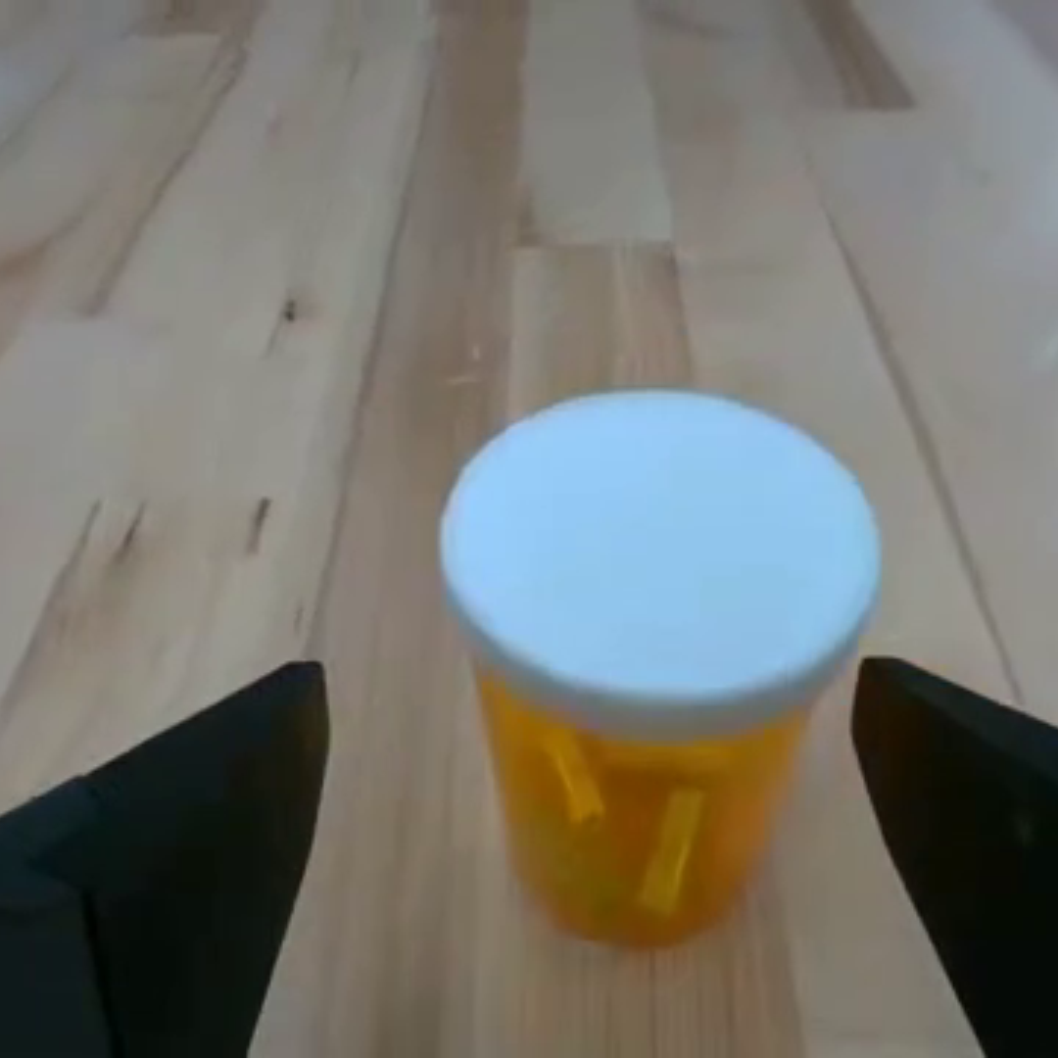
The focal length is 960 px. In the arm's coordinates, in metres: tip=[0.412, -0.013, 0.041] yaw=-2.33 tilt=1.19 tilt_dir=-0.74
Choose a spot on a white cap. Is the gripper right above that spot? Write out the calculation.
White cap: pixel (659, 530)
Spot straight below the gripper: (600, 706)
Gap right in the picture ≈ 0.006 m
Gap up in the picture ≈ 0.001 m
Picture right, in the arm's axes = (cos(yaw), sin(yaw)) = (cos(-2.33), sin(-2.33)) = (-0.688, -0.725)
Picture up, in the arm's axes = (-sin(yaw), cos(yaw)) = (0.725, -0.688)
Move = gap right * picture right + gap up * picture up = 0.006 * (-0.688, -0.725) + 0.001 * (0.725, -0.688) = (-0.003, -0.005) m
New position = tip + move = (0.412, -0.013) + (-0.003, -0.005) = (0.409, -0.018) m
Length of the move = sqrt((-0.003)^2 + (-0.005)^2) = 0.006 m
Lined up (within 0.02 m)? 0.006 < 0.02, so yes
